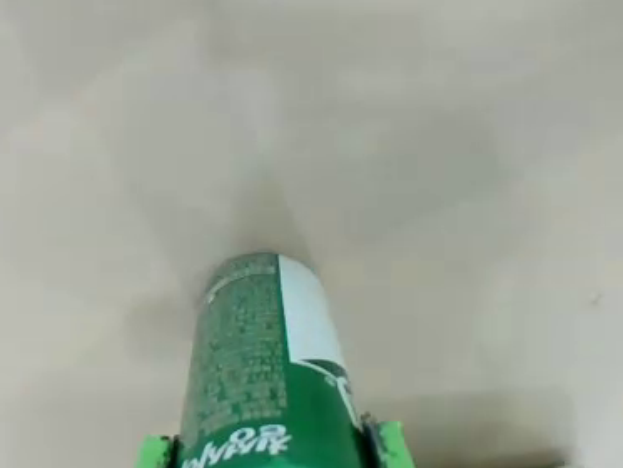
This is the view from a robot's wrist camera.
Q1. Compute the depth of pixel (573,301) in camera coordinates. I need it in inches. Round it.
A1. 10 in

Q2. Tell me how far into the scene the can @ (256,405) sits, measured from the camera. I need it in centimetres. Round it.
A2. 13 cm

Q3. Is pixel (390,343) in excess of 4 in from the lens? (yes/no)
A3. Yes

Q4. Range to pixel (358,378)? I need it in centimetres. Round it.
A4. 26 cm

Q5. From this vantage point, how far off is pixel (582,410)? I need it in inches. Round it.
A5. 11 in

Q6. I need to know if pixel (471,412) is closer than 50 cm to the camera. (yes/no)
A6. Yes

